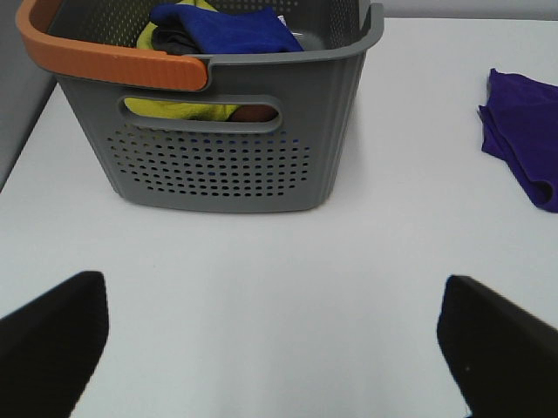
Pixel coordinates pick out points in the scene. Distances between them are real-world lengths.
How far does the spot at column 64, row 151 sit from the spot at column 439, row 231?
roughly 423 mm

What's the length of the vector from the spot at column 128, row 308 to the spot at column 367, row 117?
roughly 339 mm

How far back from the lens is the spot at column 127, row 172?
roughly 398 mm

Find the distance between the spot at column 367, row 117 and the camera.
roughly 522 mm

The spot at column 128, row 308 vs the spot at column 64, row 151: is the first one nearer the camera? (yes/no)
yes

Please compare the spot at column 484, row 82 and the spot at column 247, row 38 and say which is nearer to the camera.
the spot at column 247, row 38

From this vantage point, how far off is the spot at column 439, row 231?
roughly 415 mm

